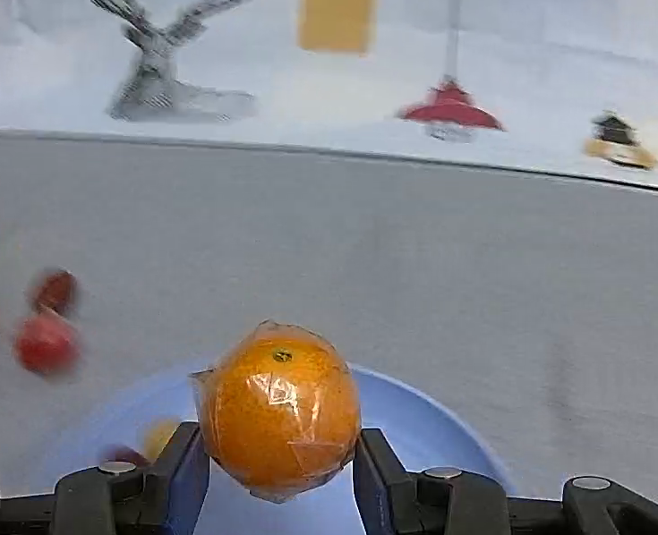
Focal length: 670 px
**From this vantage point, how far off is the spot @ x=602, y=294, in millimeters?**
370 mm

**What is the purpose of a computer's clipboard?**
A clipboard temporarily stores copied or cut data so that it may be pasted elsewhere.

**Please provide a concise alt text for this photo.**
A gripper holds an orange in clear wrapping above a blue dish on a grey surface.

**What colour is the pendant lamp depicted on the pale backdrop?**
The depicted pendant lamp is red.

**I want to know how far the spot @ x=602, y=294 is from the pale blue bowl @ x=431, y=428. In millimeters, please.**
155 mm

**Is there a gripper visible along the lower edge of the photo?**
Yes, a gripper is visible along the lower edge of the photo.

